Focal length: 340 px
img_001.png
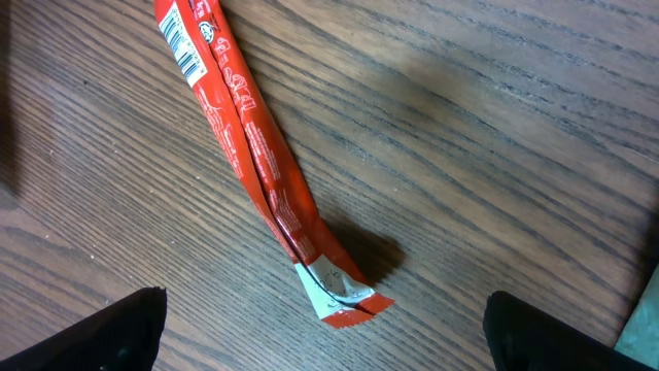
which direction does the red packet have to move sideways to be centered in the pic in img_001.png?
right
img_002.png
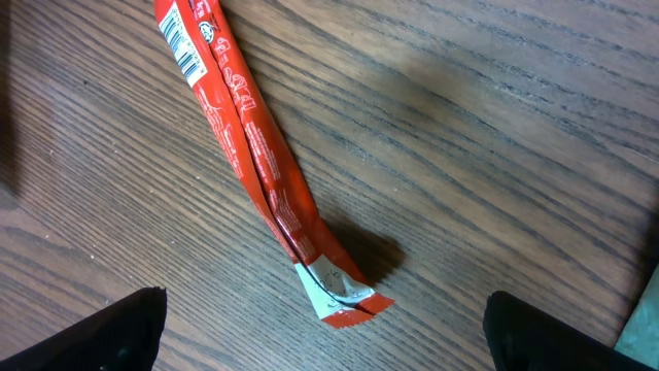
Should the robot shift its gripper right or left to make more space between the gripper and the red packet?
right
